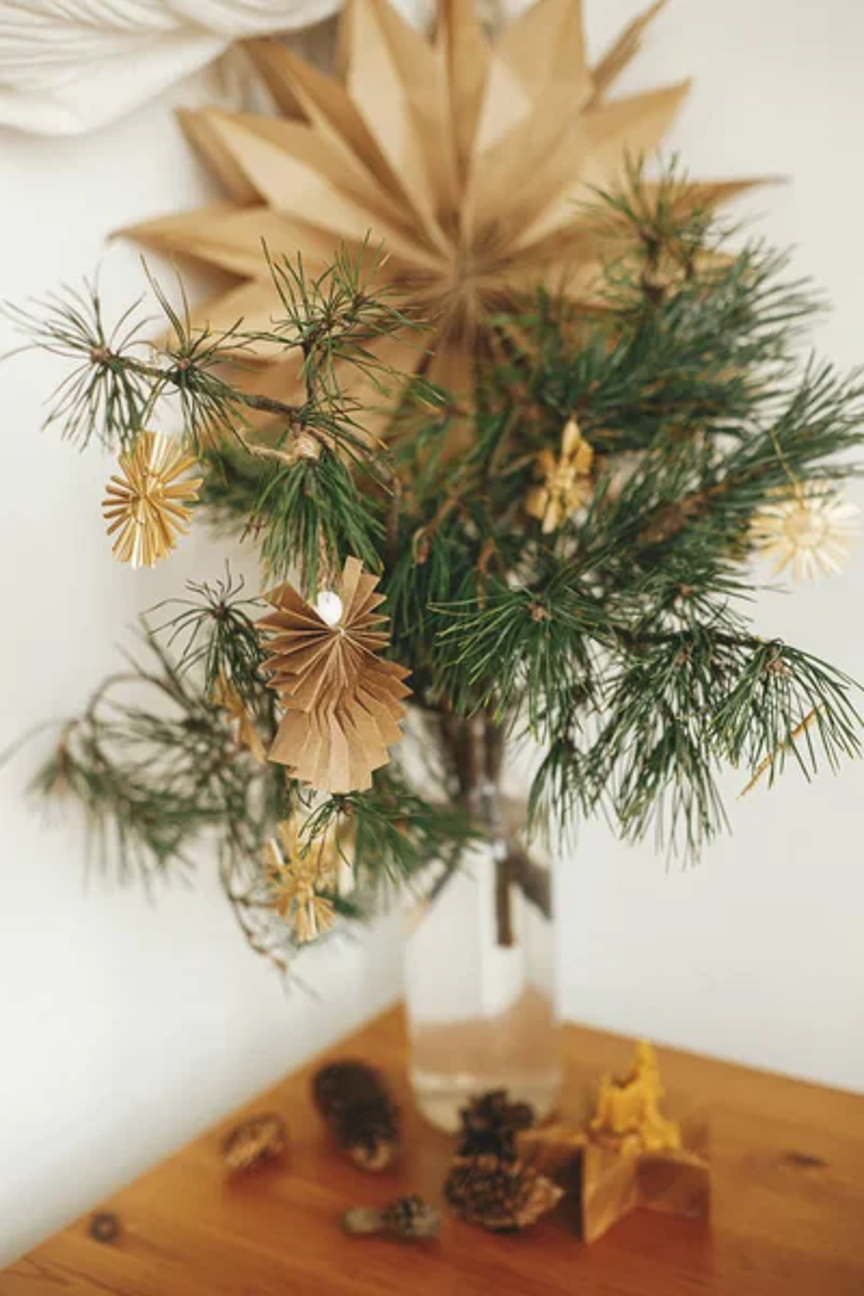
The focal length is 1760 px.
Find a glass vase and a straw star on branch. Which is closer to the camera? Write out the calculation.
Glass vase: pixel (480, 945), depth ≈ 102.9 cm
Straw star on branch: pixel (150, 500), depth ≈ 75.5 cm
Compare the depths: 75.5 < 102.9
Closer to the camera: straw star on branch
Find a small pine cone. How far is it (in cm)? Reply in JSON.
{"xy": [500, 1193], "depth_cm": 93.6}
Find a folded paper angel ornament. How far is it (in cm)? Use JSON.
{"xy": [333, 683], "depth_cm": 74.9}
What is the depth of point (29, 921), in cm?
95.9
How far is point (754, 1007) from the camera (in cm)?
113.4
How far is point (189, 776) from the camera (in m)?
0.98
